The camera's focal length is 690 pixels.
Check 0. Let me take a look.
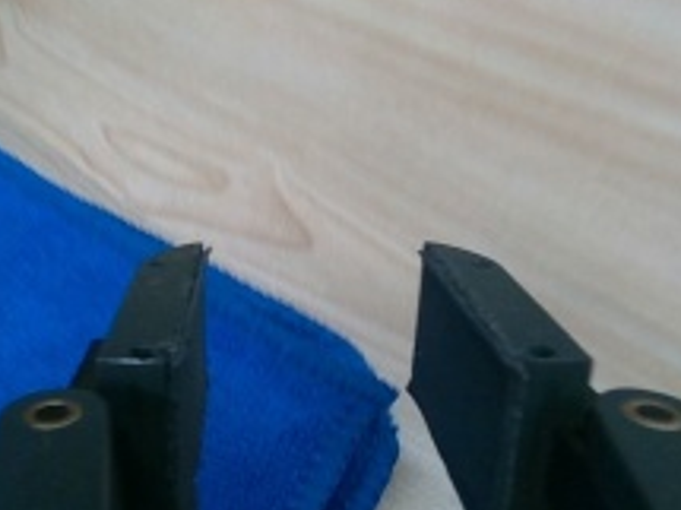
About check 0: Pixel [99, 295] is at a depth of 14.1 centimeters.
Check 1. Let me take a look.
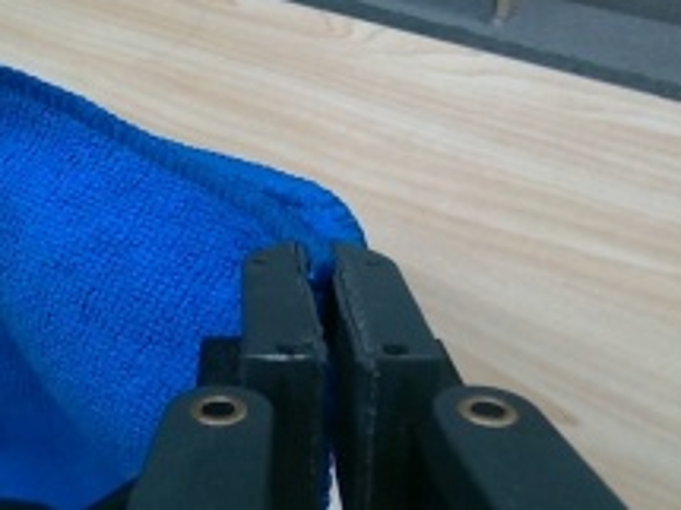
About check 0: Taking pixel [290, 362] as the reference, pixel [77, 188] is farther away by 2.7 centimeters.
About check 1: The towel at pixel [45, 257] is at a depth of 13.1 centimeters.
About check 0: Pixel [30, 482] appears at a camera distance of 5.6 centimeters.
